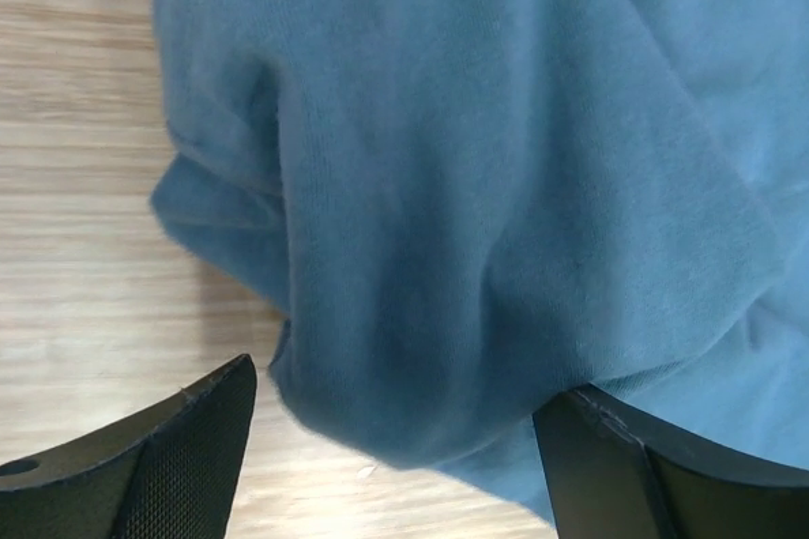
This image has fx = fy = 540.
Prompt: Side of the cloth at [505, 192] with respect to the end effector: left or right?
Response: right

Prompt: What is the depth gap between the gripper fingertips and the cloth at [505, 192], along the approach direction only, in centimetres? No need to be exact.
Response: 1 cm

